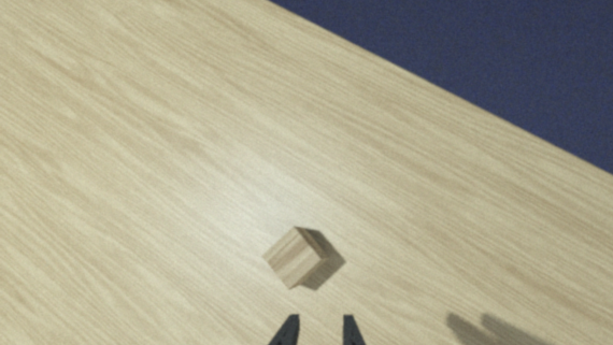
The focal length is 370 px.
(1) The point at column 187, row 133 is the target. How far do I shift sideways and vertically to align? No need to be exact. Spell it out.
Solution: left: six inches, then up: three inches
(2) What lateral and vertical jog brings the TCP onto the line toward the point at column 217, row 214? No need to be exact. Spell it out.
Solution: left: four inches, then up: zero inches
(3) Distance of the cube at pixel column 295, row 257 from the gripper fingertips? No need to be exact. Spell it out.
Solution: five inches
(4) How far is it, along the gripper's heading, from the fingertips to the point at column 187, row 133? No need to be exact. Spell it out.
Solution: eight inches
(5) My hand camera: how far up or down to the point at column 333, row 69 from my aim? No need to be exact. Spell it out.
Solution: up: five inches
